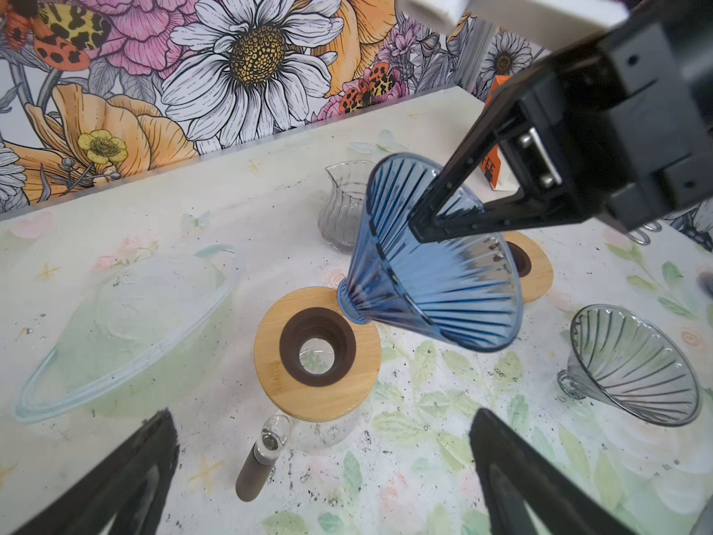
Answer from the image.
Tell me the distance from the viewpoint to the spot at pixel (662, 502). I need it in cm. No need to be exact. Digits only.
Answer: 34
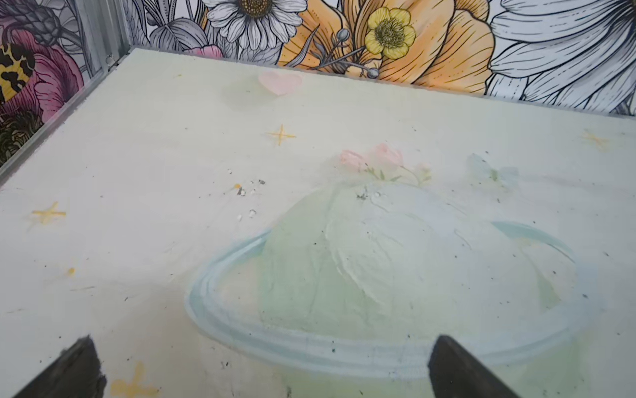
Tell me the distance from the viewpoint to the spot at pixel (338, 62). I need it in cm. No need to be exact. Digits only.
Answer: 44
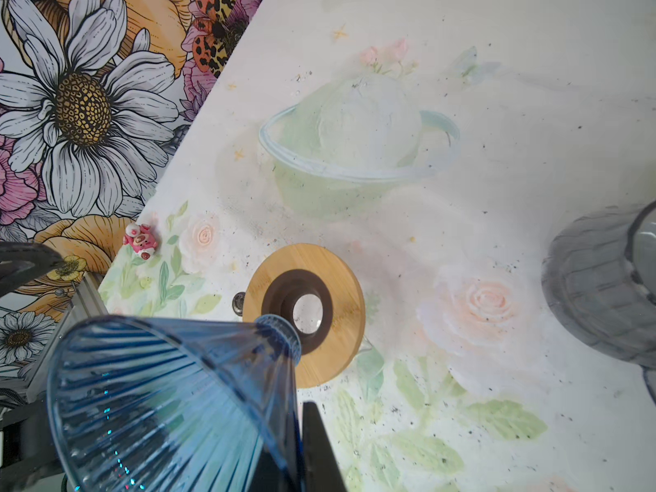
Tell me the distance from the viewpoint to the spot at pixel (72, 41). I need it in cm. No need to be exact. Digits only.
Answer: 38
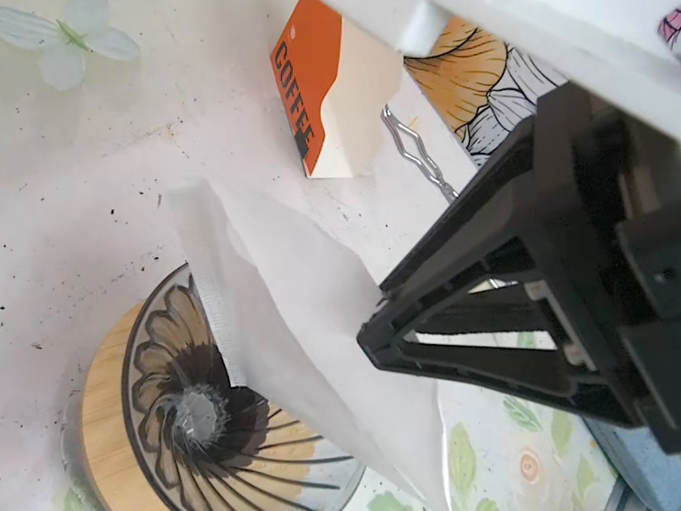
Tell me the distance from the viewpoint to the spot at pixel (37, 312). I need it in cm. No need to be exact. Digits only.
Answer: 32
